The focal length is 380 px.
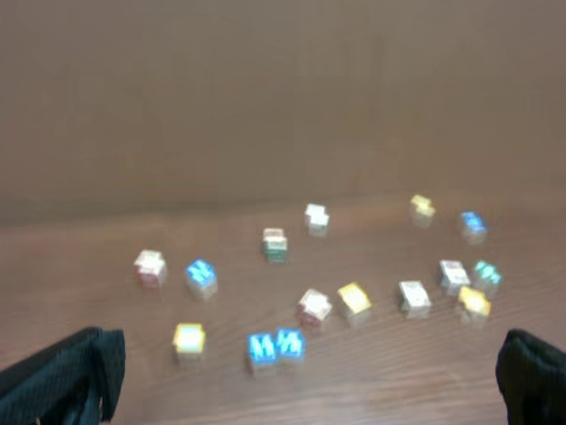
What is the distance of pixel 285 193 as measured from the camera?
736 millimetres

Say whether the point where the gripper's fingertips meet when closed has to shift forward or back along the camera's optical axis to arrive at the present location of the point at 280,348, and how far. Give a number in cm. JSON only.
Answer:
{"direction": "forward", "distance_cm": 36.7}

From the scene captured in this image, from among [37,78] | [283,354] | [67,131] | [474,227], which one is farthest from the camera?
[474,227]

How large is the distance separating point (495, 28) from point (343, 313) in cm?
52.5

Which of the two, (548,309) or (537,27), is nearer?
(548,309)

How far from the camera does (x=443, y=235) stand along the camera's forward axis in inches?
27.01

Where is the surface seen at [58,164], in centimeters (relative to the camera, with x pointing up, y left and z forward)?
(7.9, 37.0, 63.9)

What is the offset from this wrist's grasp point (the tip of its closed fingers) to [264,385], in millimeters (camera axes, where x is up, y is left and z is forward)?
(-171, 23, 358)

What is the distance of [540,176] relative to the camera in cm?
84.5

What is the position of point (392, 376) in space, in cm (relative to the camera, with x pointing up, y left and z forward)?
(-20.1, -13.5, 46.5)

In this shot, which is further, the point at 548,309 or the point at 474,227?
the point at 474,227

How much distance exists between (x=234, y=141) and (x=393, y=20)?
1.031ft

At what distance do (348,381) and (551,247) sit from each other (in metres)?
0.481

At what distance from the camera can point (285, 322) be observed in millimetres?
525

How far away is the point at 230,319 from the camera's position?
0.526 m

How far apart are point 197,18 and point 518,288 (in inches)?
24.70

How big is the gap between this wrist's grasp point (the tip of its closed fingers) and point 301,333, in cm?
43.7

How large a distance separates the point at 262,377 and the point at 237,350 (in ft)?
0.162

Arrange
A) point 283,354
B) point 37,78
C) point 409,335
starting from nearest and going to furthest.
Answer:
1. point 283,354
2. point 409,335
3. point 37,78

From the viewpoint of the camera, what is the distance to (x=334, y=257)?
0.631m

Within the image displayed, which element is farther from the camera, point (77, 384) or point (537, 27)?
point (537, 27)

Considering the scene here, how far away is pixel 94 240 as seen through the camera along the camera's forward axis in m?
0.645

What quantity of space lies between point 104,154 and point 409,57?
526 mm

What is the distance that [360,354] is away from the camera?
0.488m

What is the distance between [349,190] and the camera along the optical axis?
759 mm

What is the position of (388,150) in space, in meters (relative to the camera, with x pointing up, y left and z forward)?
(0.117, -0.200, 0.719)

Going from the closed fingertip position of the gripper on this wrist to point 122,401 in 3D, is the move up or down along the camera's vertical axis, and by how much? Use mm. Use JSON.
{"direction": "down", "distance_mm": 179}
